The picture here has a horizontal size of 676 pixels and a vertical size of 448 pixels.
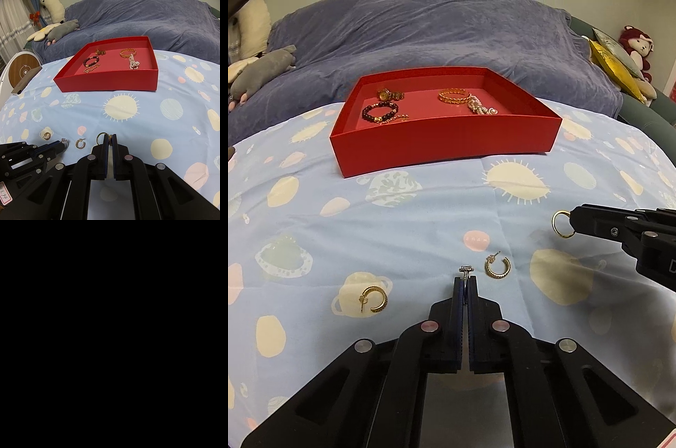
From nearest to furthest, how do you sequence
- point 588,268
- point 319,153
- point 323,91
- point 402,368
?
point 402,368 < point 588,268 < point 319,153 < point 323,91

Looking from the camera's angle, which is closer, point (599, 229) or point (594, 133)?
point (599, 229)

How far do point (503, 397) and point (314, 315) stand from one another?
0.132 meters

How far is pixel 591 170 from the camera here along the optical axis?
232 mm

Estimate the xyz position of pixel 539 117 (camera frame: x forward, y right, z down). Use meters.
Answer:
(0.188, 0.088, -0.111)

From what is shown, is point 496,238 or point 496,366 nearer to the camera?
point 496,366

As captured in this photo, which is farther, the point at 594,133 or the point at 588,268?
the point at 594,133

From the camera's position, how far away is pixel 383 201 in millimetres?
174

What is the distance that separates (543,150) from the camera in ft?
0.753

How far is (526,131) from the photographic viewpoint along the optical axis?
0.201m

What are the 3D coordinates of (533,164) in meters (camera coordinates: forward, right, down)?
(0.222, 0.091, -0.068)

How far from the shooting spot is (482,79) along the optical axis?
1.136 ft

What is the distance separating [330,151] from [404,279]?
18.8 centimetres

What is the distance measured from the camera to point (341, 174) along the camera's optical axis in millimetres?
194

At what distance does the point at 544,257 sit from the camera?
15.1 cm

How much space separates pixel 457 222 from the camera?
166 mm

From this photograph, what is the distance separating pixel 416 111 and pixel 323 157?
0.150 meters

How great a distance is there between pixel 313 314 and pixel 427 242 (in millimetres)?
100

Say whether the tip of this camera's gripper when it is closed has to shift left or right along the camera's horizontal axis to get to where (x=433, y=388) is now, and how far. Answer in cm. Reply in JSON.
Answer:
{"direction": "left", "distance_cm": 2.1}

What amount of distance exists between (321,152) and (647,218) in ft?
1.057

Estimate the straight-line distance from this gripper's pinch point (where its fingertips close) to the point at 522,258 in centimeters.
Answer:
5.0

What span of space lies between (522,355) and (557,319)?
0.083m

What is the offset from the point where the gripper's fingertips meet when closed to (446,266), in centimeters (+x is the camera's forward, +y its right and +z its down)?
(1.5, -1.3, -1.0)

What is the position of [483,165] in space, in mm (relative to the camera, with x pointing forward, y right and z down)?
(212, 31, -60)

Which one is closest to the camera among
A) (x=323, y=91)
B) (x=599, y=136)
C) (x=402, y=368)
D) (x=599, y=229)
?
(x=402, y=368)

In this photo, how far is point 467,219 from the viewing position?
0.555ft

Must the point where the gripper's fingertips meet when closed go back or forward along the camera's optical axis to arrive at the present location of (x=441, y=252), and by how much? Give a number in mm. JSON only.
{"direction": "forward", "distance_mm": 21}
